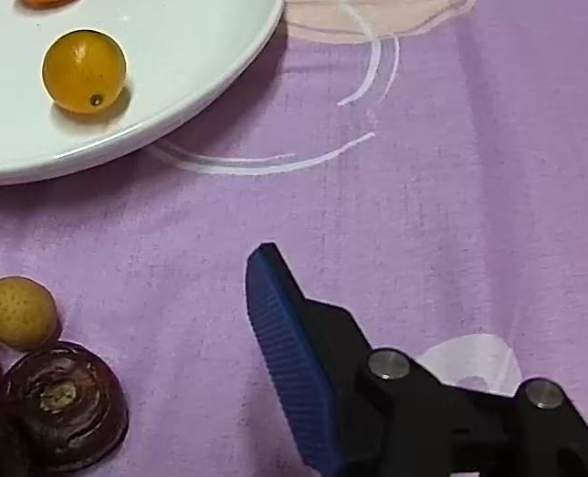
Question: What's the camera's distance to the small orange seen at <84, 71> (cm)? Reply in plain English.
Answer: The distance from the camera to the small orange seen at <84, 71> is 20.8 cm.

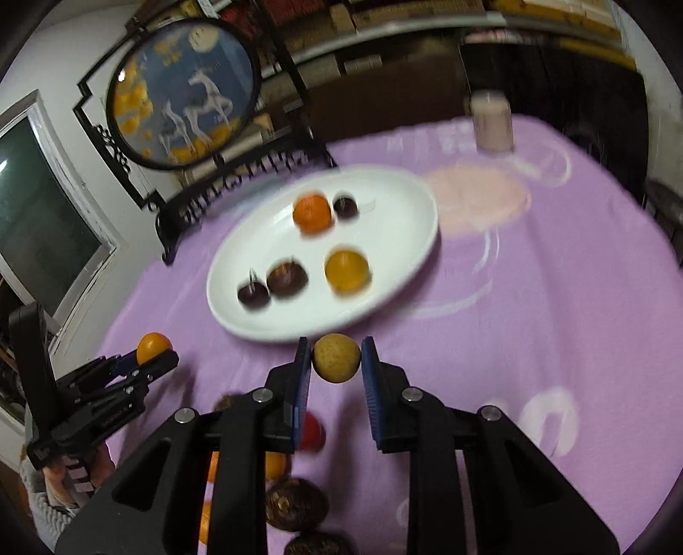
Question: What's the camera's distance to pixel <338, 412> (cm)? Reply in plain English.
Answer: The distance from the camera to pixel <338, 412> is 16.3 cm.

